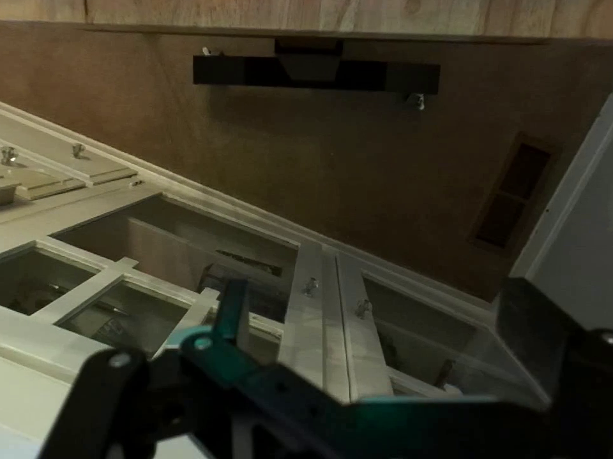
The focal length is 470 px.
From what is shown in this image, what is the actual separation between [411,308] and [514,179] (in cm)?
49.8

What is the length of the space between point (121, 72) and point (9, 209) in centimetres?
72.2

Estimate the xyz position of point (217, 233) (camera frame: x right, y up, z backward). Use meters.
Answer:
(-0.235, -0.009, -1.225)

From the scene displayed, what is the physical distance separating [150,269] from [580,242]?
1.097 m

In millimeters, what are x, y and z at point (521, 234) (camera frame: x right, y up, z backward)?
(637, -16, -1419)

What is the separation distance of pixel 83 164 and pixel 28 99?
0.431 meters

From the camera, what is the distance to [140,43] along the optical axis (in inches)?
50.67

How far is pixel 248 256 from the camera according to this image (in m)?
1.236

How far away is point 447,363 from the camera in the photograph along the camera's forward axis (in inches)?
39.47

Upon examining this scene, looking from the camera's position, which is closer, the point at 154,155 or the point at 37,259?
the point at 37,259

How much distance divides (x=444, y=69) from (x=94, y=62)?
97.0 cm

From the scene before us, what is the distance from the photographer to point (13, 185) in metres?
0.729

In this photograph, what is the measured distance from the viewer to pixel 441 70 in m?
1.290

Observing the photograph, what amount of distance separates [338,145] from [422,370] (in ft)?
2.173

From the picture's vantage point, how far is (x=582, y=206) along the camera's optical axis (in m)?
1.324

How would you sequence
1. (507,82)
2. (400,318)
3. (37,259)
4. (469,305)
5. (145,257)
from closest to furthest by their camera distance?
(37,259) < (145,257) < (400,318) < (507,82) < (469,305)

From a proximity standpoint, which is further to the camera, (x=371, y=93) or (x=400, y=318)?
(x=371, y=93)

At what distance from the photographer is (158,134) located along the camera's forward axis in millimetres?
1349

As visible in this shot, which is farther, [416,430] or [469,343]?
[469,343]

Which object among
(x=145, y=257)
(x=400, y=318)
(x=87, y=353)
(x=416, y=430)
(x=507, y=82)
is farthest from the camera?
(x=507, y=82)

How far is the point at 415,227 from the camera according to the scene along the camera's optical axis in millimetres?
1408

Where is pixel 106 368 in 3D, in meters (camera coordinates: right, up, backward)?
(-0.044, -0.031, -0.101)

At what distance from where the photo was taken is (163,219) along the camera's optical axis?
1.162 meters
